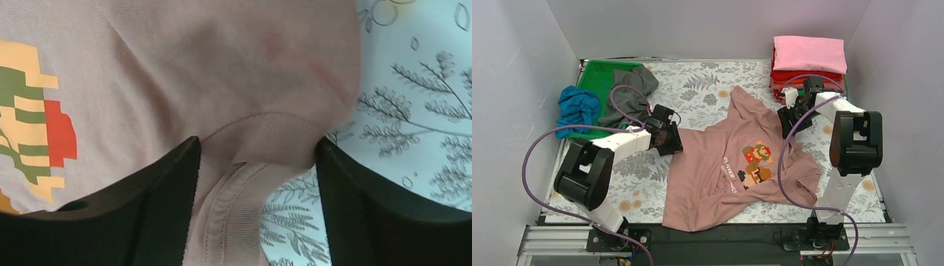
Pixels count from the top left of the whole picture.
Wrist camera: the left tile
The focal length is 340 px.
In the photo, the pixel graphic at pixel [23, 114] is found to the left of the gripper.
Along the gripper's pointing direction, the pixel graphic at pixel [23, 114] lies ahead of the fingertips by 1.8 cm.
